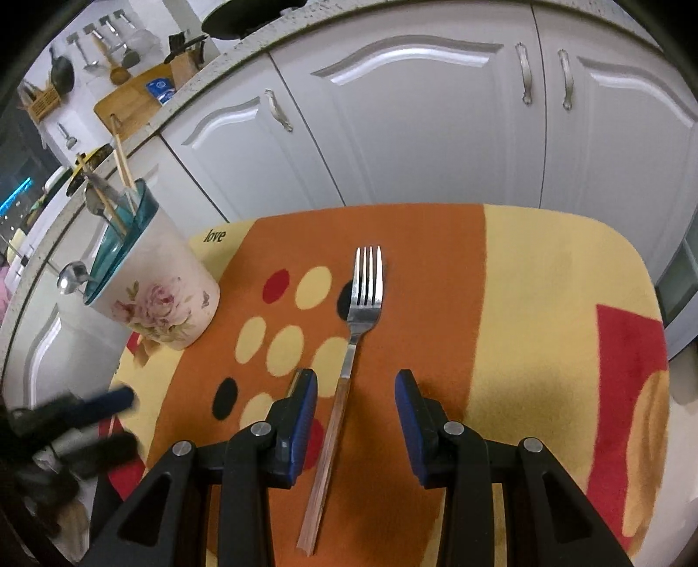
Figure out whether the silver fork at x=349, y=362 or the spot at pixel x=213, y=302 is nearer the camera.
The silver fork at x=349, y=362
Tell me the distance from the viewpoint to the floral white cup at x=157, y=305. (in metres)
Approximately 0.186 metres
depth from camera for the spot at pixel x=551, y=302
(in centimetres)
Approximately 13.8 centimetres
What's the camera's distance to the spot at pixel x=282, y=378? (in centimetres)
Approximately 17.9 centimetres
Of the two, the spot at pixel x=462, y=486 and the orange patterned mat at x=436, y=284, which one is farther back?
The orange patterned mat at x=436, y=284
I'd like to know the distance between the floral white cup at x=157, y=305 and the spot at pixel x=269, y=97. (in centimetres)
Approximately 45.1 centimetres
